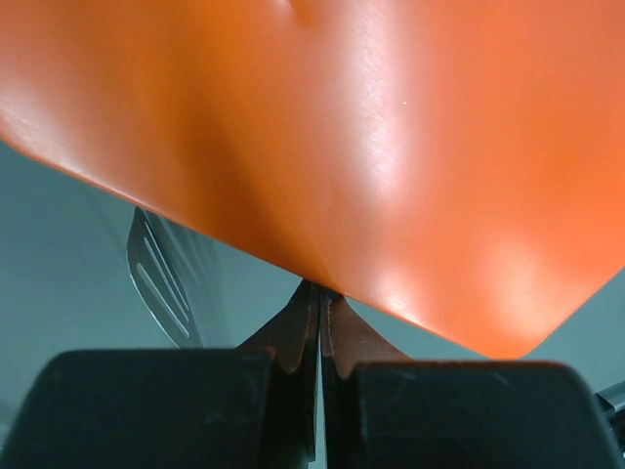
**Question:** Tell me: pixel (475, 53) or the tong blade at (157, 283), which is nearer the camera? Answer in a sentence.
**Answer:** In the comparison between pixel (475, 53) and the tong blade at (157, 283), the closer to the camera is pixel (475, 53).

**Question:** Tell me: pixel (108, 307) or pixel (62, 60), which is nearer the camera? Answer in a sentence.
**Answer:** In the comparison between pixel (108, 307) and pixel (62, 60), the closer to the camera is pixel (62, 60).

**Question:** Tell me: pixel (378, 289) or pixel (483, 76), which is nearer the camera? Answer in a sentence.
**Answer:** In the comparison between pixel (378, 289) and pixel (483, 76), the closer to the camera is pixel (483, 76).

